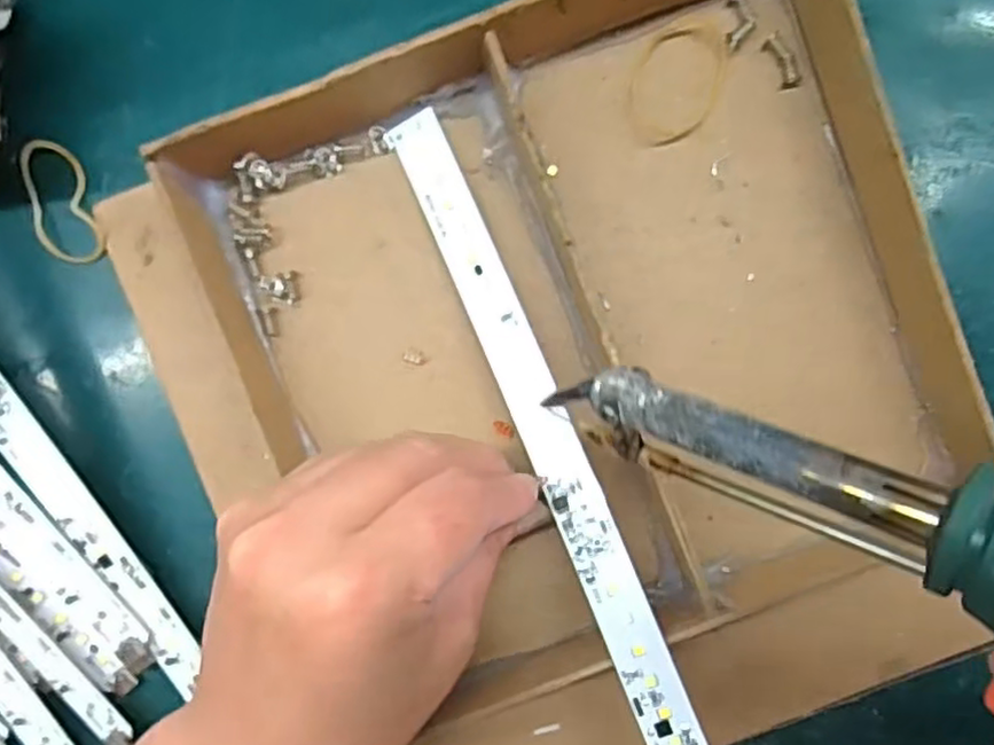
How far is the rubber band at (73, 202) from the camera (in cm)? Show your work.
Endpoints: (41, 139), (78, 265)
Real span ≈ 4.5 cm
Span in pixels = √((78 − 41)² + (265 − 139)²) = 131 px
Focal length ≈ 760 px
Distance from the camera = focal length × real span ÷ span in pixels = 760 × 4.5 ÷ 131 = 26.1 cm
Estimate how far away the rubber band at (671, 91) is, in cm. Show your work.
Endpoints: (677, 22), (677, 142)
Real span ≈ 4.1 cm
Span in pixels = 142 − 22 = 120 px
Distance from the camera = focal length × real span ÷ span in pixels = 760 × 4.1 ÷ 120 = 26.0 cm
